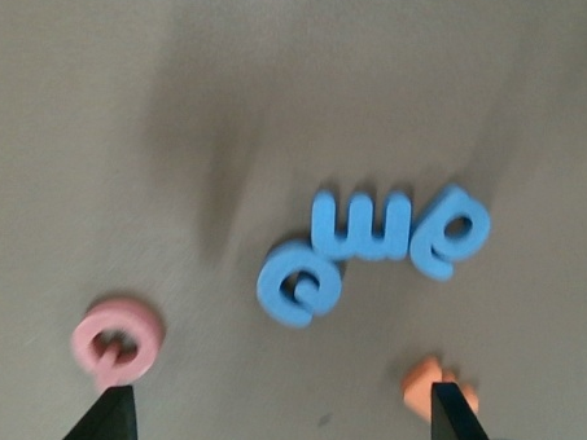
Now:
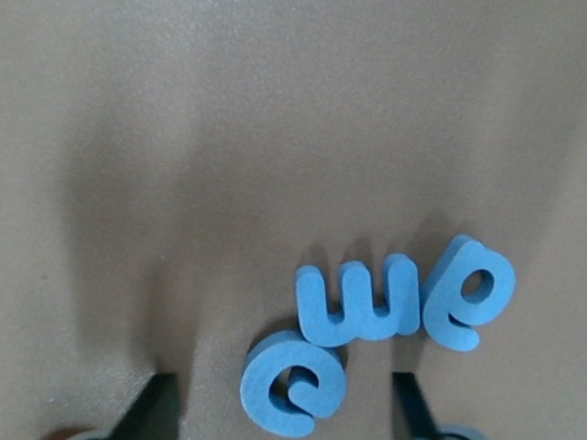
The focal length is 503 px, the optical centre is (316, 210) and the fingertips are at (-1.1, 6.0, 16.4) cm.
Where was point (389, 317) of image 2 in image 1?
[383, 243]
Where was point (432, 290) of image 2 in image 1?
[420, 226]
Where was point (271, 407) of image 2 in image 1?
[279, 300]
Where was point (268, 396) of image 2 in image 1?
[278, 291]
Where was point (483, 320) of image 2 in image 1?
[459, 257]
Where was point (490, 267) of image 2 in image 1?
[471, 214]
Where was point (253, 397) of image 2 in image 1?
[266, 290]
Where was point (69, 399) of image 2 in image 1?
[125, 268]
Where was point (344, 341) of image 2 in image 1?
[344, 256]
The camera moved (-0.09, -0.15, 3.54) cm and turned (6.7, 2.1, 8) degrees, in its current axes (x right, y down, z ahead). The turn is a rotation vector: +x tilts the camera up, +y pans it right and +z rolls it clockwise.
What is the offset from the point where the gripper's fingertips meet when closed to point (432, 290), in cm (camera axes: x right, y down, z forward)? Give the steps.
In image 1: (420, 226)
Lens distortion: small
With the camera's turn undone = (420, 226) rotated by (-6.7, -2.1, -8) degrees = (407, 271)
Shift in x = 407 - 432 = -25 px
Pixels from centre = 407 - 316 = 91 px
Depth = (focal length * move right - pixels from centre * move ahead) / shift = (503 * (-0.09) - 91 * 3.54) / (-25) = (-45.27 - 322.14) / (-25) = -367.41 / (-25) = 14.7 cm
Right of the camera = (x - centre x) * depth / focal length = (432 - 316) * 14.7 / 503 = 3.4 cm
Down from the camera = (y - centre y) * depth / focal length = (290 - 210) * 14.7 / 503 = 2.3 cm
Offset = (right, down, depth) - fingertips = (3.4, 2.3, 14.7) - (-1.1, 6.0, 16.4) = (4.5, -3.7, -1.7) cm
If I closed now, would that point be between the fingertips? no
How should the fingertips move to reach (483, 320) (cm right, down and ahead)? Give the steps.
In image 1: (459, 257)
Lens distortion: small
With the camera's turn undone = (459, 257) rotated by (-6.7, -2.1, -8) degrees = (451, 297)
Shift in x = 451 - 483 = -32 px
Pixels from centre = 451 - 316 = 135 px
Depth = (focal length * move right - pixels from centre * move ahead) / shift = (503 * (-0.09) - 135 * 3.54) / (-32) = (-45.27 - 477.9) / (-32) = -523.17 / (-32) = 16.3 cm
Right of the camera = (x - centre x) * depth / focal length = (483 - 316) * 16.3 / 503 = 5.4 cm
Down from the camera = (y - centre y) * depth / focal length = (320 - 210) * 16.3 / 503 = 3.6 cm
Offset = (right, down, depth) - fingertips = (5.4, 3.6, 16.3) - (-1.1, 6.0, 16.4) = (6.5, -2.4, -0.1) cm
If I closed now, would that point be between the fingertips? no
